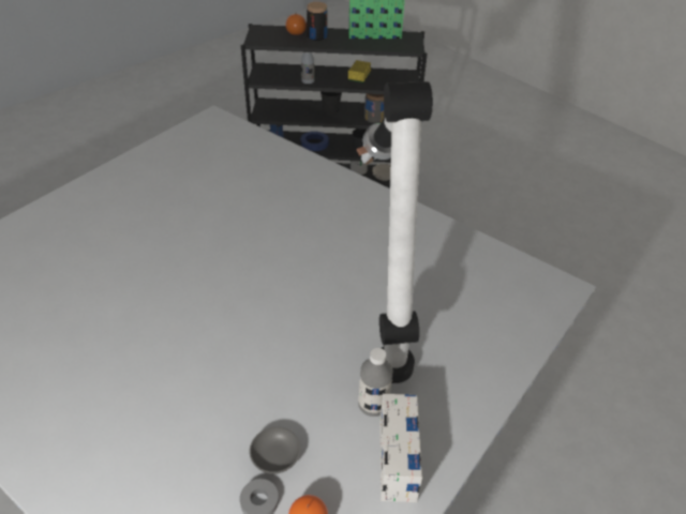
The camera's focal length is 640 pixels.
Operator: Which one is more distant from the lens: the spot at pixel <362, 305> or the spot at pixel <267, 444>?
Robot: The spot at pixel <362, 305>.
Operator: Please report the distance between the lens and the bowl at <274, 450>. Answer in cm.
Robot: Approx. 123 centimetres.
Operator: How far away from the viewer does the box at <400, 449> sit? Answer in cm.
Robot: Approx. 114 centimetres.
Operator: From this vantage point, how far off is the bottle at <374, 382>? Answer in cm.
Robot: Approx. 122 centimetres.
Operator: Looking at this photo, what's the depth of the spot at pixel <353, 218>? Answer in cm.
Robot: Approx. 175 centimetres.
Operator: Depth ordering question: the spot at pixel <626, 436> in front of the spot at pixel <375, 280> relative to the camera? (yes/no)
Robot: No.
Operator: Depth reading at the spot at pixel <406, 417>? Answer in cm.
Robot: Approx. 119 centimetres.
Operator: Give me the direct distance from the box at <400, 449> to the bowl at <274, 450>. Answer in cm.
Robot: Approx. 25 centimetres.
